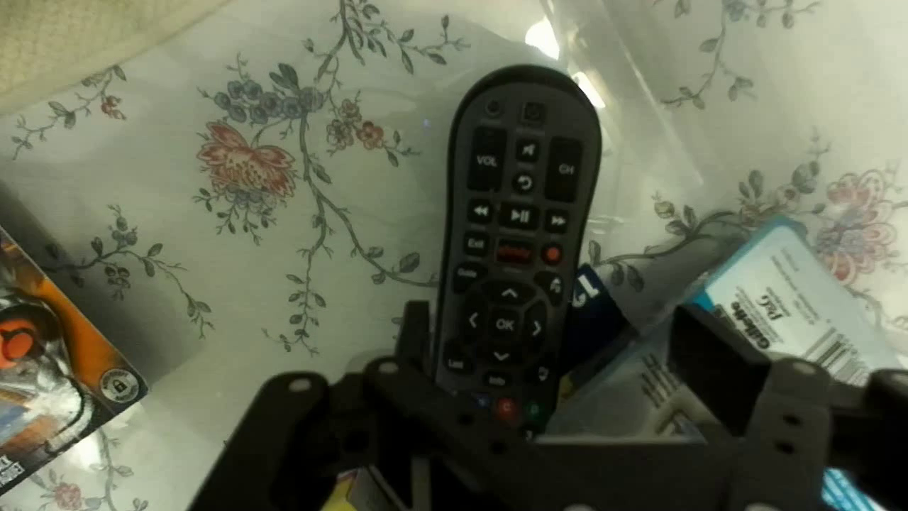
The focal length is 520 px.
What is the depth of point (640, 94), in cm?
19.2
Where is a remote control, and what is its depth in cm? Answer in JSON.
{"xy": [514, 234], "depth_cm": 17.5}
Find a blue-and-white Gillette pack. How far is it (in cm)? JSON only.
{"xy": [794, 298], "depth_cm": 17.3}
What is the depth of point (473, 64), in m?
0.192
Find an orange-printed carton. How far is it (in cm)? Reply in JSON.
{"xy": [57, 377], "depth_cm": 20.0}
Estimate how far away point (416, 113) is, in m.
0.197
